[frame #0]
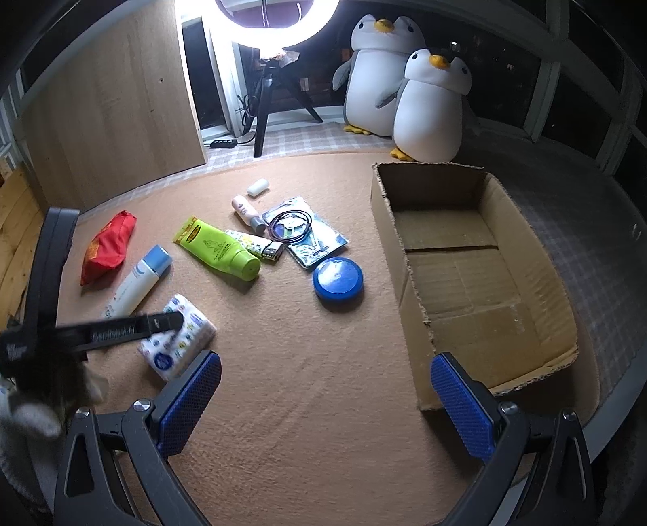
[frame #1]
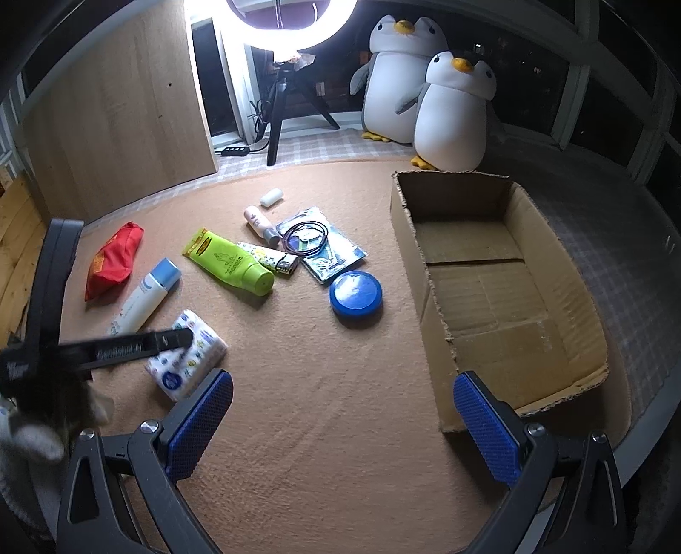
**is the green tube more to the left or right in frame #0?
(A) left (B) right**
(A) left

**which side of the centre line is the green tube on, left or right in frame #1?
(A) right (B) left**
(B) left

